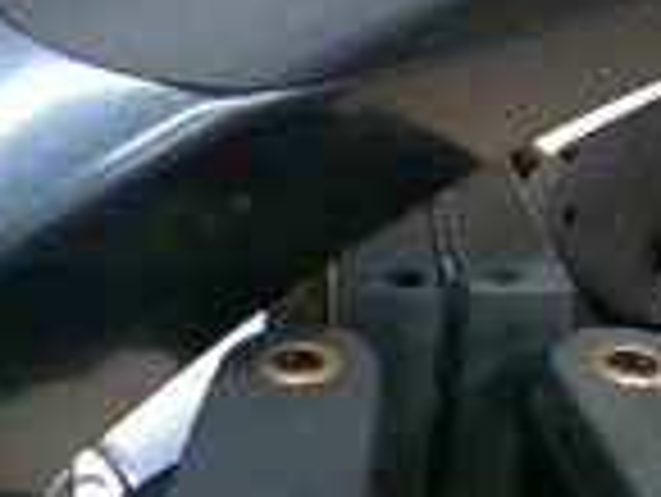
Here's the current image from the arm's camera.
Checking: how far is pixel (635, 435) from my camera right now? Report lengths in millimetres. Around 66 millimetres
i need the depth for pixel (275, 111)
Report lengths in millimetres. Around 58 millimetres
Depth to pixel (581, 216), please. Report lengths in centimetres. Around 13.0 centimetres
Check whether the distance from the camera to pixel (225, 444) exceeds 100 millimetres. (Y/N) N
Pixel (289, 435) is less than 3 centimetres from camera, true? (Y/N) N
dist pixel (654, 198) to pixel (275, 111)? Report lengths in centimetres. Around 7.8 centimetres
